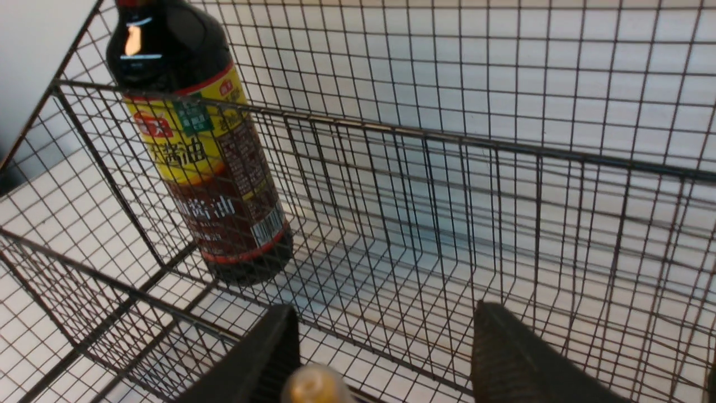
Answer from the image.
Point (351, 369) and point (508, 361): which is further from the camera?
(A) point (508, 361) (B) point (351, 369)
(B) point (351, 369)
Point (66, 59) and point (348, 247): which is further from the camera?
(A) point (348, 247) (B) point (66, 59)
(A) point (348, 247)
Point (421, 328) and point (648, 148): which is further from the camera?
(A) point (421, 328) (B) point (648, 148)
(A) point (421, 328)
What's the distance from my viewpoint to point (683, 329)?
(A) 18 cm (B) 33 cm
(B) 33 cm
